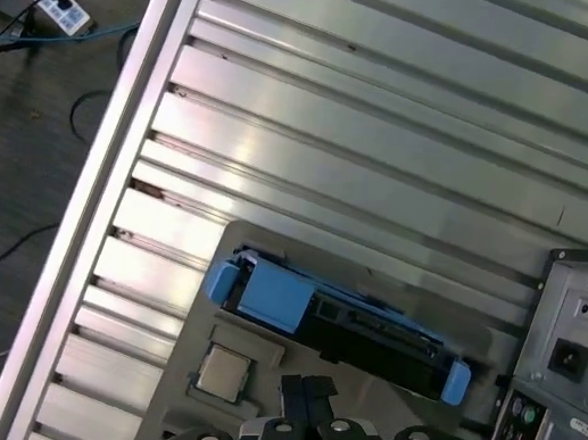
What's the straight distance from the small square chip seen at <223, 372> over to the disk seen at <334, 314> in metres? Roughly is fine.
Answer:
0.16 m
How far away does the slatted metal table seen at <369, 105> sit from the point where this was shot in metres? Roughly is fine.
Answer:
0.36 m
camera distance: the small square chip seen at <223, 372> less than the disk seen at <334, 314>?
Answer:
nope
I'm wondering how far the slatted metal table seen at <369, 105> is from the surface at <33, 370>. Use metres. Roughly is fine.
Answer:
0.33 m
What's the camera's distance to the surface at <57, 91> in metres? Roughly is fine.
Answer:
1.17 m
